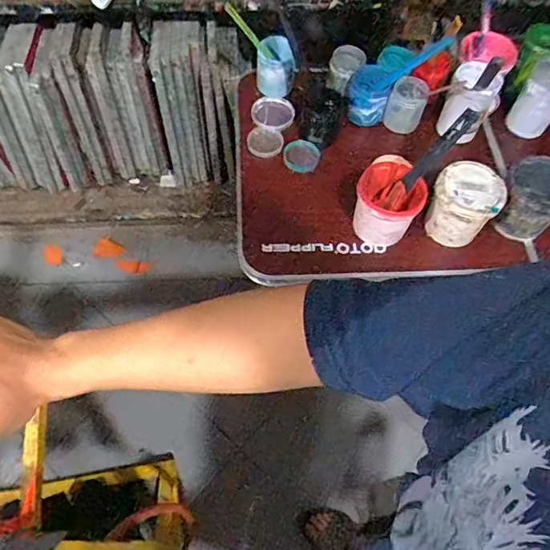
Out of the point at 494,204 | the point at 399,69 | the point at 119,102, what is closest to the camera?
the point at 494,204

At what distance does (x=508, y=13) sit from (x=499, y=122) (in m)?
0.512

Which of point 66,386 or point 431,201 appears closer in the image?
point 66,386

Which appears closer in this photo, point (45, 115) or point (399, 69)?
point (399, 69)

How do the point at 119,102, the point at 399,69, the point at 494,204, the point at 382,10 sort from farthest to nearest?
the point at 119,102, the point at 382,10, the point at 399,69, the point at 494,204

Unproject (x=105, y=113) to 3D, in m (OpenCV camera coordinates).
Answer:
(-0.520, -0.496, 1.528)

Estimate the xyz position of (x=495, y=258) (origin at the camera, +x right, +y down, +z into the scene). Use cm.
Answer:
(46.8, -3.5, 105.9)

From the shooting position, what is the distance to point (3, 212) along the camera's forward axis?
171.3 cm

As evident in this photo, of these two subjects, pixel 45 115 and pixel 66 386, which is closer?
pixel 66 386

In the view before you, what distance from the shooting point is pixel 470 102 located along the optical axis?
1.093m

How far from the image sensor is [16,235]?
172.9 centimetres

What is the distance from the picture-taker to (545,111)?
1133 millimetres

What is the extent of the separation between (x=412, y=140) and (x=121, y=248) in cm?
111.0

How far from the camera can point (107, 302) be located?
1.790 meters

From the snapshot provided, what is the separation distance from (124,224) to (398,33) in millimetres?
1126

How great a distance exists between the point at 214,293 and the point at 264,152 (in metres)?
0.853

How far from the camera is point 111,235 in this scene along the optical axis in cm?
180.3

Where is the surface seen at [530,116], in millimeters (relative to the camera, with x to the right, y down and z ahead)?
(584, -362, 1138)

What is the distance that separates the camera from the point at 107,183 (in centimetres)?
173.8

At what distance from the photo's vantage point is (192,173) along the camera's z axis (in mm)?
1722

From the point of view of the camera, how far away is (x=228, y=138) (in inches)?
63.71

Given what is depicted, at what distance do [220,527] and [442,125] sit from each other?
1.225m

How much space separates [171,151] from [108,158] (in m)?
0.210
